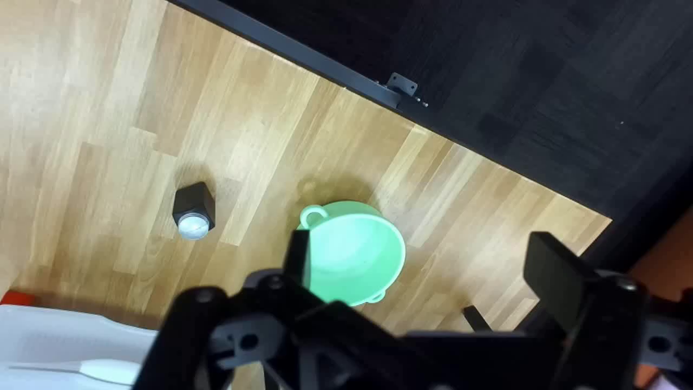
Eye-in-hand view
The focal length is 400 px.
Input: Please report the distance between the lens and point (x=89, y=37).
Output: 37.5 centimeters
Input: Which has the larger distance to the camera, point (x=337, y=339) or point (x=641, y=153)?
Output: point (x=641, y=153)
Input: Distance of point (x=154, y=153) from the lens?
Output: 44.6 centimeters
Input: Would point (x=227, y=336) be farther from the viewpoint than point (x=579, y=102)? Return a boolean.
Output: false
Input: what is distance of point (x=201, y=115) to the camera
Output: 43.6 centimeters
